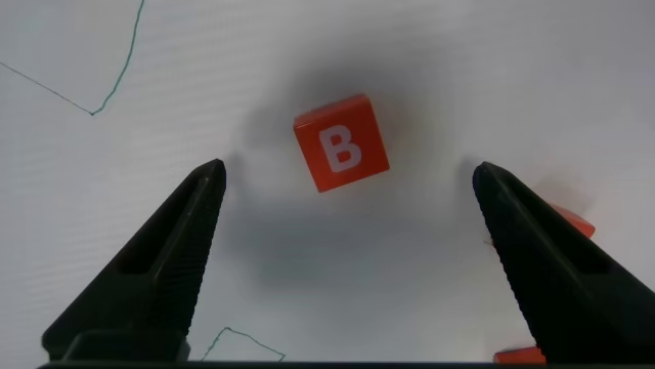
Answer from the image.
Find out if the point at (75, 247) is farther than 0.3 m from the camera No.
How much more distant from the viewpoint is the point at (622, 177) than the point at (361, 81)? Depth difference is 0.023 m.
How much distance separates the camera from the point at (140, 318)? Looks like 0.065 m.
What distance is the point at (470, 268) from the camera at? About 0.171 m.
